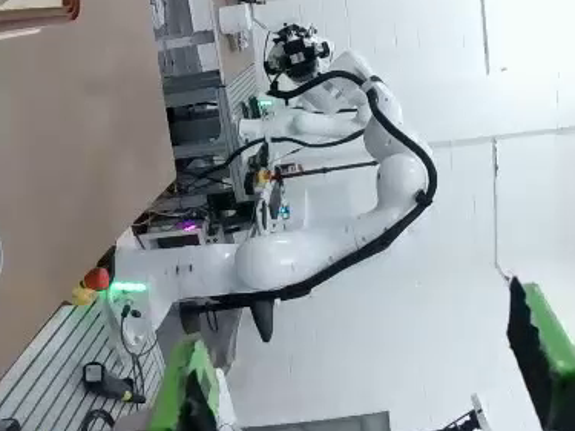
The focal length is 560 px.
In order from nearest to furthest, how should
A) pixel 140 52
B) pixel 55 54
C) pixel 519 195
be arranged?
pixel 55 54 → pixel 140 52 → pixel 519 195

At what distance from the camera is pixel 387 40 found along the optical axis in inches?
112.76

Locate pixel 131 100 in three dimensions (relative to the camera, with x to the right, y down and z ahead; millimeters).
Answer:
(-241, -172, 814)

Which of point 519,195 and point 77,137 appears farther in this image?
point 519,195

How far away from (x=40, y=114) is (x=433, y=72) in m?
2.633

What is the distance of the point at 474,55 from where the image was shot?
2.832m

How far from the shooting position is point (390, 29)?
9.315ft

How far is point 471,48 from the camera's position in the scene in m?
2.820

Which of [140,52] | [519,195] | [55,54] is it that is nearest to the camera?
[55,54]

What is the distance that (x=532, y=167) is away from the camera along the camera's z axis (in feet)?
9.959

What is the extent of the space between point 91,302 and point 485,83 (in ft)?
8.777

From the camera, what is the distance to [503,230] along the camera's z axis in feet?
10.516

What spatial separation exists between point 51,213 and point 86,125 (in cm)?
13.7

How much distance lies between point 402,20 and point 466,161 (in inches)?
35.08

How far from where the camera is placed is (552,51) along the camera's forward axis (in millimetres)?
2758

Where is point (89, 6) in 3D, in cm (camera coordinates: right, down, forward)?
(-27.1, -27.5, 68.1)

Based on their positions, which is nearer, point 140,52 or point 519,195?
point 140,52

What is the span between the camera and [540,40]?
2749 millimetres

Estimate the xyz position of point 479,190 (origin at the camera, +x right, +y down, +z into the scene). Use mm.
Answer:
(1125, -137, 3134)

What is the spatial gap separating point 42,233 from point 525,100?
113.58 inches

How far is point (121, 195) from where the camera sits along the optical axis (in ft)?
2.600

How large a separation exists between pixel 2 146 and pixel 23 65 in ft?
0.323
